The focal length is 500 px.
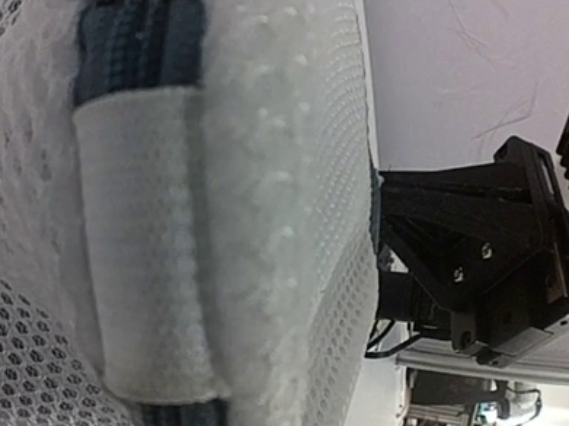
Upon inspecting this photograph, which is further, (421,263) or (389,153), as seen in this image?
(389,153)

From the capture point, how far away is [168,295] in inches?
2.36

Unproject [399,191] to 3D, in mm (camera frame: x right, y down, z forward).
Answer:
(49, -9, 209)

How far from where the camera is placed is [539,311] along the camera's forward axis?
0.192m

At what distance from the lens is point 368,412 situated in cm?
74.6

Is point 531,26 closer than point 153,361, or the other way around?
point 153,361

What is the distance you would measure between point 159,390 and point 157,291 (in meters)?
0.014

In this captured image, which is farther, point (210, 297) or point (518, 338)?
point (518, 338)

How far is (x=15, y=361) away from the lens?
0.320ft

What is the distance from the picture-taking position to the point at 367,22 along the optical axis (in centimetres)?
66.1

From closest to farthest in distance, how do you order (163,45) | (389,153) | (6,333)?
(163,45) → (6,333) → (389,153)

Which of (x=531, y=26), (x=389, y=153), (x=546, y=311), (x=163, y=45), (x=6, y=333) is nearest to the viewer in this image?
(x=163, y=45)

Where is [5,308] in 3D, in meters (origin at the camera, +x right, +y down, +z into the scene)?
(-0.059, 0.021, 0.093)

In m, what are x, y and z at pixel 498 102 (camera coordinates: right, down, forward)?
(0.298, -0.149, 0.636)

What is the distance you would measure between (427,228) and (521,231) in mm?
44

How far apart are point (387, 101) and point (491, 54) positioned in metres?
0.166

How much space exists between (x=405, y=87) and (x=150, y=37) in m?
0.674

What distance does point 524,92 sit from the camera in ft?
2.013

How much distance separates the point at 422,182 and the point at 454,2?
500mm

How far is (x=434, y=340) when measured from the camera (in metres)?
0.851

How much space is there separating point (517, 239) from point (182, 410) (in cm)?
17.3

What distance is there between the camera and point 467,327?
0.219m

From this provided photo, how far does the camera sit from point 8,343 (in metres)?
0.096
